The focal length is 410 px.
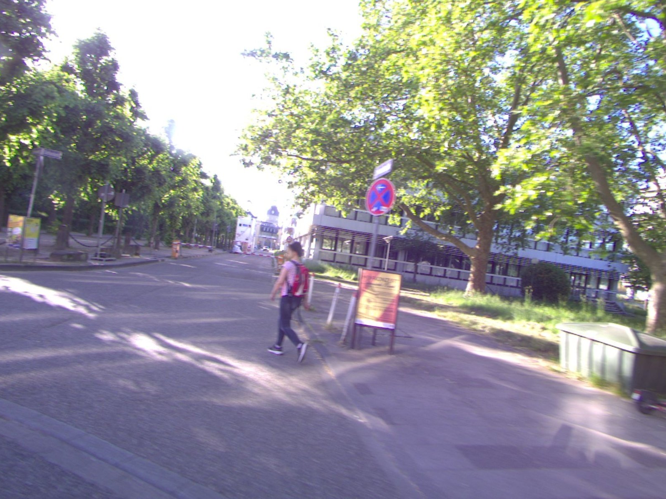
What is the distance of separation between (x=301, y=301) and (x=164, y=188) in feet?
83.1

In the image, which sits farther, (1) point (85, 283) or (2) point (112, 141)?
(2) point (112, 141)

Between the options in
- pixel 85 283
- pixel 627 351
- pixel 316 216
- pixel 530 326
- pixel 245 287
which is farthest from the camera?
pixel 316 216

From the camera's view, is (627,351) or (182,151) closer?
(627,351)

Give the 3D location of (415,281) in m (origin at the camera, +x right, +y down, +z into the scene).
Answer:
(6.46, 2.42, 31.73)

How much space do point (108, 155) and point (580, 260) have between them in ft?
127

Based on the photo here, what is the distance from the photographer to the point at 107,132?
1868cm

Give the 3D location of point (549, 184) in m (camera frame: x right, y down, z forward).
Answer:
(3.77, -1.08, 6.93)

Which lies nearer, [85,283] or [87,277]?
[85,283]

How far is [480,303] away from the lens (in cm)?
1701

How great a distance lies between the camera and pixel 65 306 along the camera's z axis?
7.50 meters

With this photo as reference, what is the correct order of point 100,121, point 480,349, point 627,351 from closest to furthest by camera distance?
1. point 627,351
2. point 480,349
3. point 100,121

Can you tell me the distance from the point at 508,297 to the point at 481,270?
14.9 metres

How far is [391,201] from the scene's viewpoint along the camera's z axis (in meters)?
6.50

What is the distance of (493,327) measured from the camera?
34.1 ft

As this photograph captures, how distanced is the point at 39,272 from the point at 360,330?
973 cm

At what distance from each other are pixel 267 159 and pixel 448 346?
10.3 meters

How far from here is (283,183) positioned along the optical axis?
22990mm

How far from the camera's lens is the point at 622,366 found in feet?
18.4

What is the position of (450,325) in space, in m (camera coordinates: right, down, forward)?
(3.26, 2.03, 11.12)

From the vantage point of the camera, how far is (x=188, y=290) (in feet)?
39.3

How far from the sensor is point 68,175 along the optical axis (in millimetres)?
18049

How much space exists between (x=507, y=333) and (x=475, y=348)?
8.05ft
